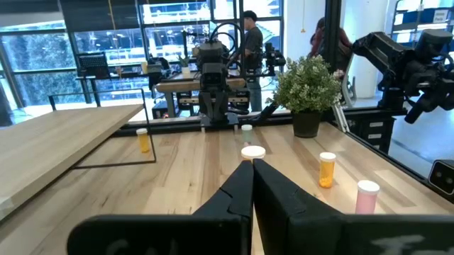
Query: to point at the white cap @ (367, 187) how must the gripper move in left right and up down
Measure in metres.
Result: 0.178 meters right, 0.124 meters down
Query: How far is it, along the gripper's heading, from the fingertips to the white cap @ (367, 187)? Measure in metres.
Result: approximately 0.169 meters
